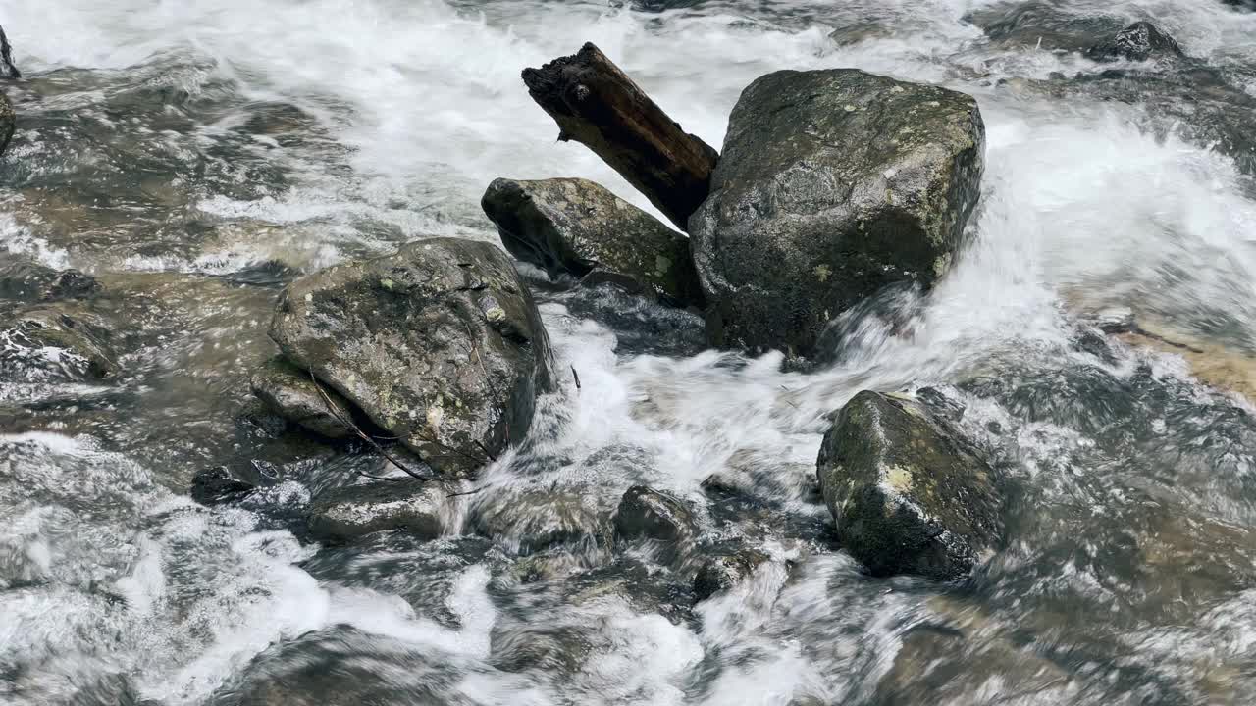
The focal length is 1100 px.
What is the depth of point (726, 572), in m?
4.688
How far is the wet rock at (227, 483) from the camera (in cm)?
525.8
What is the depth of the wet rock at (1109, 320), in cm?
634.4
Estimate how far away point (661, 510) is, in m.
5.012
